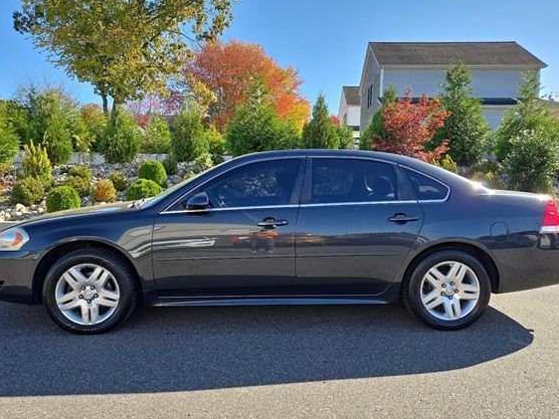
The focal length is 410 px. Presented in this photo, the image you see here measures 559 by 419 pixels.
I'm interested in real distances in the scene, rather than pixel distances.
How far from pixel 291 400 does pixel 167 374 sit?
91 centimetres

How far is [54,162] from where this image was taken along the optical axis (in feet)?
39.9

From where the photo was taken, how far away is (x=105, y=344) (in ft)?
10.8

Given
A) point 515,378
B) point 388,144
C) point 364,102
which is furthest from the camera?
point 364,102

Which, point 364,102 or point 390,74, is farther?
point 364,102

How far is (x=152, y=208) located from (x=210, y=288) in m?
0.84

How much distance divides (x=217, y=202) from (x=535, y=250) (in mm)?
2774

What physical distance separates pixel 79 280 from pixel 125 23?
16124 mm

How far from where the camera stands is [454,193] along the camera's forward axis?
3.65m

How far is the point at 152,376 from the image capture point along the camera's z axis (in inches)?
112

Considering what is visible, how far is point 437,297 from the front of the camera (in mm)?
3574

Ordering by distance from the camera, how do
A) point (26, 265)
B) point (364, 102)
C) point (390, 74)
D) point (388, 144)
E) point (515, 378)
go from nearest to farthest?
point (515, 378) → point (26, 265) → point (388, 144) → point (390, 74) → point (364, 102)

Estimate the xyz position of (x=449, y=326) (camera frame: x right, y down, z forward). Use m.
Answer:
(1.46, 1.01, 3.56)

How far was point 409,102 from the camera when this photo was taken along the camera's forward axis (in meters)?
11.5

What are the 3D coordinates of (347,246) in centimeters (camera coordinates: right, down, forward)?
(58, 31, 349)

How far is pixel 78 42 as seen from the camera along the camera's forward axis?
56.4 feet

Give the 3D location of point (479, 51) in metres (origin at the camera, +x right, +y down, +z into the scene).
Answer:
(11.95, -9.43, 24.75)

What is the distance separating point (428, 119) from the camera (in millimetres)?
11501

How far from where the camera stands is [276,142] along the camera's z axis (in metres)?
12.2

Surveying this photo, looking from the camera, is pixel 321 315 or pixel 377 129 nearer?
pixel 321 315

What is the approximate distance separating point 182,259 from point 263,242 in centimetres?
69

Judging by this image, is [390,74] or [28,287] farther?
[390,74]

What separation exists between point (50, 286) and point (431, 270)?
127 inches
